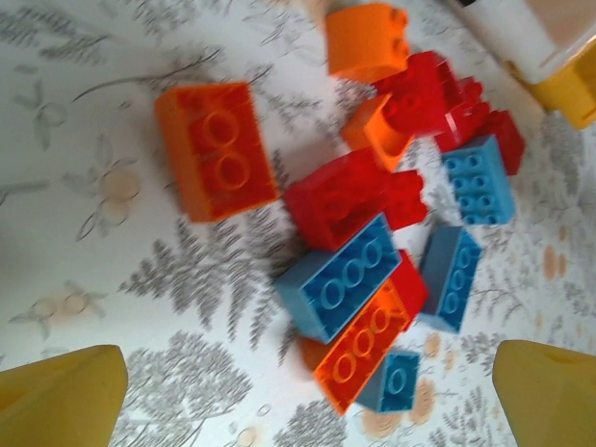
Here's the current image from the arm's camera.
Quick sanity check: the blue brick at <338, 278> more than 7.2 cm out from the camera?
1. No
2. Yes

2

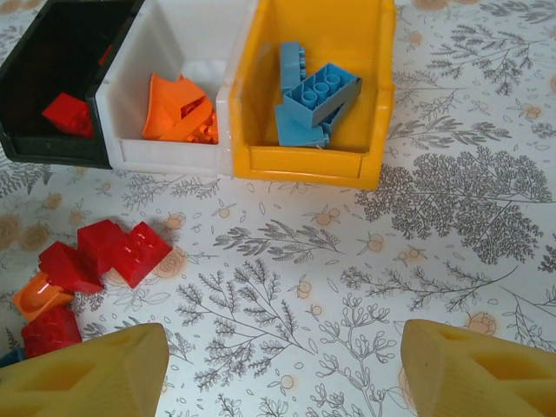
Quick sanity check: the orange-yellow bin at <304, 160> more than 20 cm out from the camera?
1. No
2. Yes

2

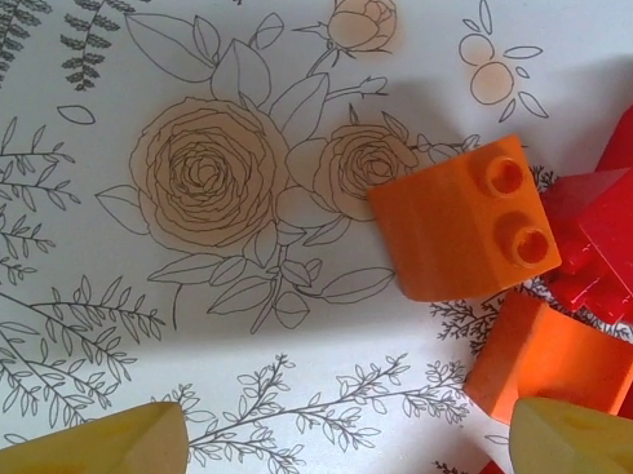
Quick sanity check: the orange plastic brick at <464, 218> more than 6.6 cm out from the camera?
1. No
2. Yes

2

